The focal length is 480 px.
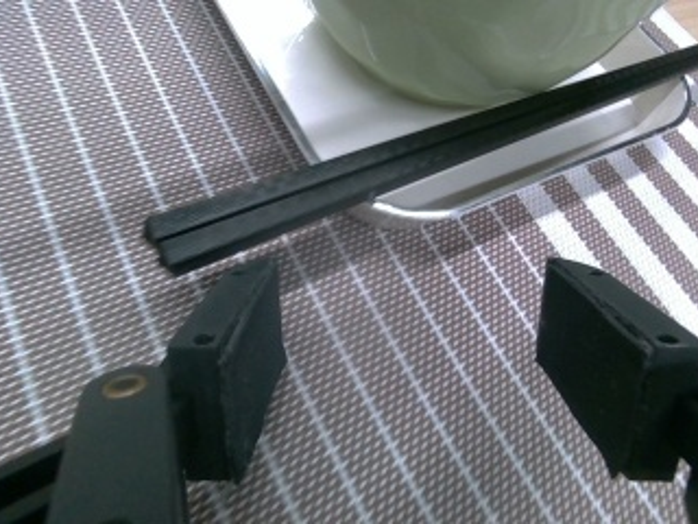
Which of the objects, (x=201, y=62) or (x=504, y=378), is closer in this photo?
(x=504, y=378)

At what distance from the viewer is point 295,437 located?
0.348 ft

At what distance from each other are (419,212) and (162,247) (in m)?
0.062

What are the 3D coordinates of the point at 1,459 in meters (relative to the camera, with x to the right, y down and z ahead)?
(-0.068, 0.039, 0.094)

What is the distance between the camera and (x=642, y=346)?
68mm

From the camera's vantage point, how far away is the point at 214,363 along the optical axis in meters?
0.067

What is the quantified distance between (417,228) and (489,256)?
0.076 ft

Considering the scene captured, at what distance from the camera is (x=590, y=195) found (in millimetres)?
159

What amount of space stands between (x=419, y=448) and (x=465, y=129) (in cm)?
8.1

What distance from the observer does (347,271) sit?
0.418ft

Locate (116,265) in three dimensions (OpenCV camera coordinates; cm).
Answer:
(-5.6, 0.1, 11.6)

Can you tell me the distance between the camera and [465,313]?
12.9 centimetres

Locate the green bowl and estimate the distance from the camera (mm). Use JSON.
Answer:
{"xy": [470, 42], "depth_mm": 112}

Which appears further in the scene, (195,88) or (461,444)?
(195,88)

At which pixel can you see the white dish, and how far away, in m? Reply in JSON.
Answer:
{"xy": [339, 108], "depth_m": 0.152}

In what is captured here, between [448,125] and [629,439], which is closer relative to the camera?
[629,439]

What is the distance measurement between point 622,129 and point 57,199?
18.8 cm

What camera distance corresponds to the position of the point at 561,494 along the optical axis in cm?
11.1

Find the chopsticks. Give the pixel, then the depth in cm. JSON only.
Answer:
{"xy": [448, 140], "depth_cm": 12.3}

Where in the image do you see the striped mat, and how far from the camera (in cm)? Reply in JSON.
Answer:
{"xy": [33, 140], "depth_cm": 12.7}

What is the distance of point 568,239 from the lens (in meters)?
0.148
